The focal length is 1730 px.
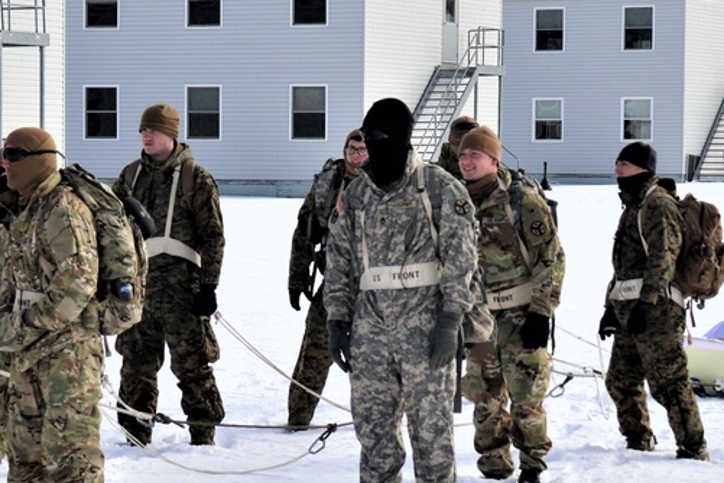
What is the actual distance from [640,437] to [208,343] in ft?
8.13

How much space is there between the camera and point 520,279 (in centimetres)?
859

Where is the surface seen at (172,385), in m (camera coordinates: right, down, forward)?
(-1.30, 0.99, 11.84)

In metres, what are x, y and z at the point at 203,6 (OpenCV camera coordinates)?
(-3.52, -5.19, 38.35)

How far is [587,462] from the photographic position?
30.8 feet

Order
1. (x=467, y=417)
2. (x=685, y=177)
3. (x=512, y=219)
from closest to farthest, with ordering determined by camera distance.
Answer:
(x=512, y=219) < (x=467, y=417) < (x=685, y=177)

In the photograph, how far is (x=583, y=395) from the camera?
475 inches

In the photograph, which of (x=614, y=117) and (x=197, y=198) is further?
(x=614, y=117)

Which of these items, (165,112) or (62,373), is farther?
(165,112)

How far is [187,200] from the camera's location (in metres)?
9.41

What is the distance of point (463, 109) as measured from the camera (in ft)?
137

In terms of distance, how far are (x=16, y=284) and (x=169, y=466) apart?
249cm

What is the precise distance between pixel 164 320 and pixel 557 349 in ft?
17.4

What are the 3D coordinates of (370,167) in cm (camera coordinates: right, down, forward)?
(4, -32, 748)

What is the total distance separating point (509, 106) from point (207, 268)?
39.0m

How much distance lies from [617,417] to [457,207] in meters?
3.25

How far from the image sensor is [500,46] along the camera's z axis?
42.0 meters

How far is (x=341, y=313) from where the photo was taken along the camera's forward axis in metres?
7.60

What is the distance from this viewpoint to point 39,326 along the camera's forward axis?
6.64m

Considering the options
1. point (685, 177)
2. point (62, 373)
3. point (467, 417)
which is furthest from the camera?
point (685, 177)

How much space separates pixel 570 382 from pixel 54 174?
6380 mm

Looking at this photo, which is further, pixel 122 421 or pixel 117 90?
pixel 117 90

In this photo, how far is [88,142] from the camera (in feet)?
129
